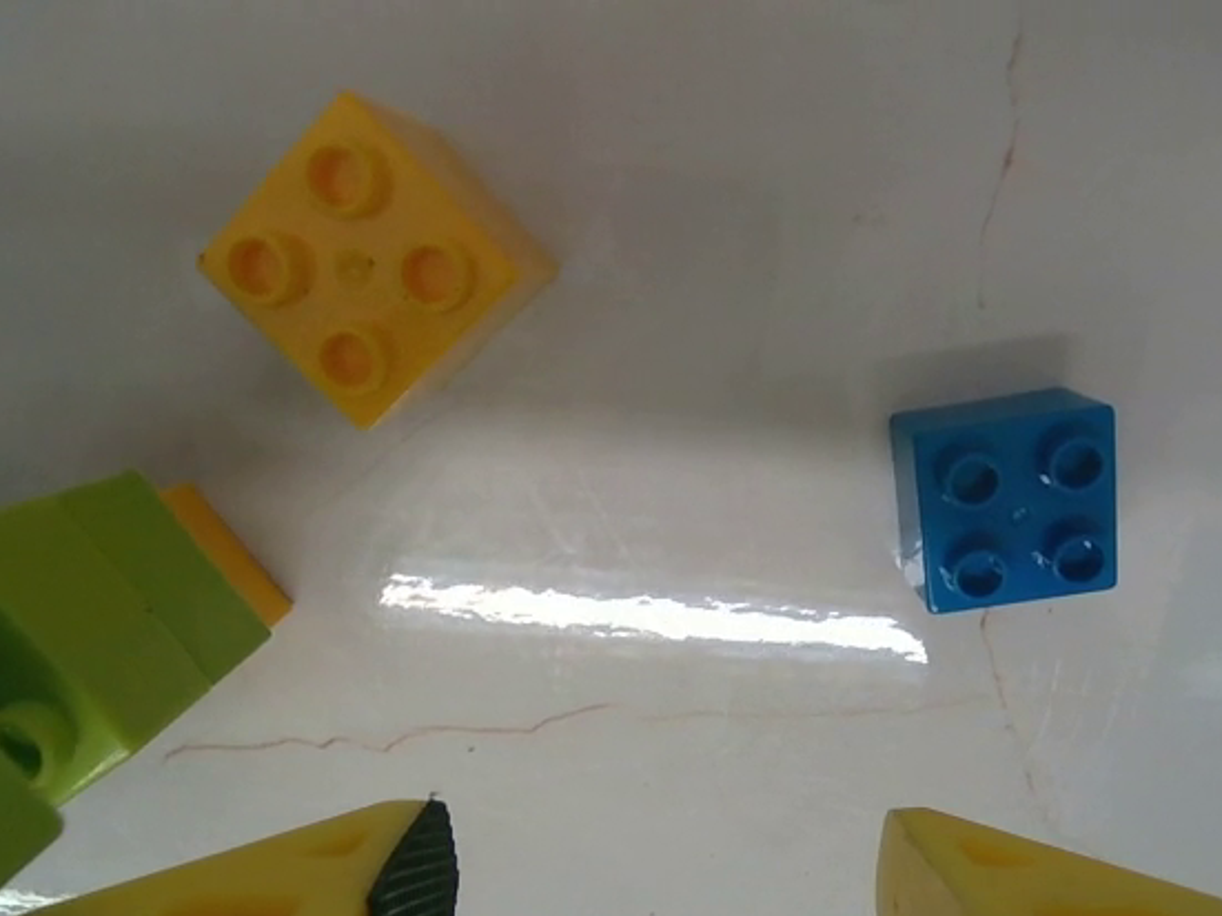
Suppose the square green brick near (120, 511) was accidentally set down in the small blue brick near (1003, 477)'s spot. To return it, should it go right or left in this view?

left

Suppose wrapping paper unrolled sideways across the frame reached the square green brick near (120, 511) first and the small blue brick near (1003, 477) second. Which edge, left or right, did it start at?

left

